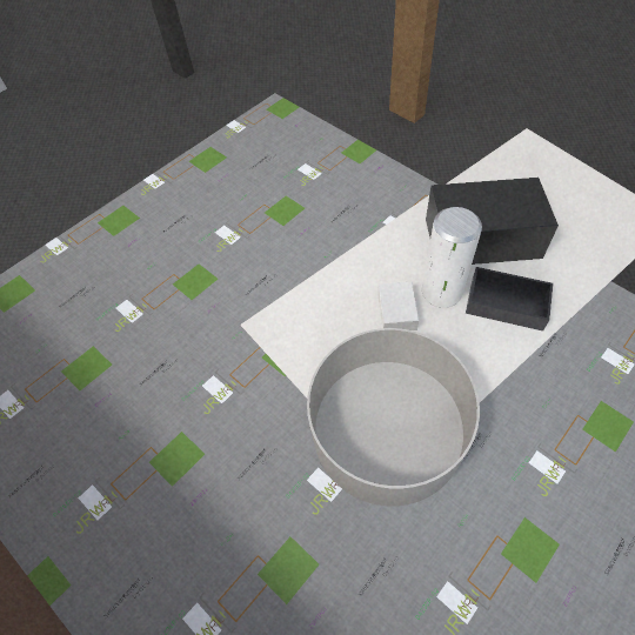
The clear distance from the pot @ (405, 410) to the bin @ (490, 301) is 0.099 m.
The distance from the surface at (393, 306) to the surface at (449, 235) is 0.124 m.
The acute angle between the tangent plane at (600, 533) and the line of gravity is 90 degrees.
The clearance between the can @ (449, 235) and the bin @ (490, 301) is 0.008 m.
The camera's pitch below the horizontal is 57 degrees.
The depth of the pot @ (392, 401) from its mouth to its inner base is 0.072 m.
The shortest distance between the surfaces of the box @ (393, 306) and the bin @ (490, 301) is 0.065 m.
